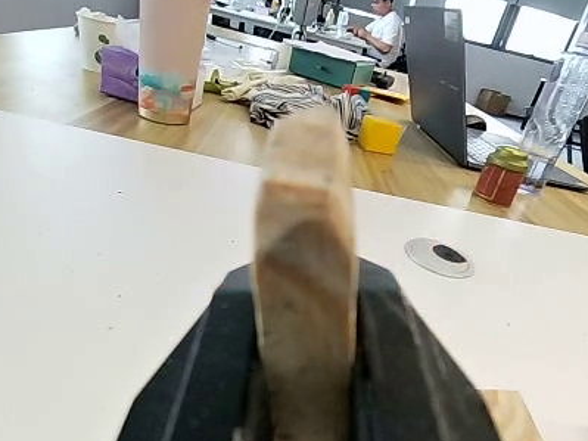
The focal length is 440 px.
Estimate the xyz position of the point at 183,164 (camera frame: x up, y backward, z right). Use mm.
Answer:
(50, -402, -100)

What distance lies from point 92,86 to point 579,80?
2.130ft

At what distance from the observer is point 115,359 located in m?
0.201

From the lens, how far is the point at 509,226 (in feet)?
1.475

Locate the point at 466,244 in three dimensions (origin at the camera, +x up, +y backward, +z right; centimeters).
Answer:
(-2.1, -39.0, 15.2)

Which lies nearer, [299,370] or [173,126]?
[299,370]

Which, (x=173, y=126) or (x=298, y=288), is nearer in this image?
(x=298, y=288)

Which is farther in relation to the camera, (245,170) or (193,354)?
(245,170)

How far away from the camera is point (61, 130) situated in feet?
1.341

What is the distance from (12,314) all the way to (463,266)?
30.2 centimetres

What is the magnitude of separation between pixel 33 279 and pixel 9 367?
60 mm

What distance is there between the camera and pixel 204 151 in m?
0.490

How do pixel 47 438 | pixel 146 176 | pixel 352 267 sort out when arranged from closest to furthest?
1. pixel 352 267
2. pixel 47 438
3. pixel 146 176

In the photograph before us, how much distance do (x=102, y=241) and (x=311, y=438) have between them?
24.0cm

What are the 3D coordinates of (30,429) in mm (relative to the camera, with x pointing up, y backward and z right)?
(-76, -163, -96)

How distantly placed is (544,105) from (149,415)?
700 millimetres

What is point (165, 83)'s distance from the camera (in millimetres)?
524

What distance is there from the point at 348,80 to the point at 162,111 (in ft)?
1.988

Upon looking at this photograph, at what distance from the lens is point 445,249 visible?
37.2 centimetres

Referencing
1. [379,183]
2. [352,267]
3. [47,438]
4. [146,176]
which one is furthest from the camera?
[379,183]

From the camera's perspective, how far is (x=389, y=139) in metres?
0.645

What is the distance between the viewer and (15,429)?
16.2cm

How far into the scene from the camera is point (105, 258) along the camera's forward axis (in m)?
0.262
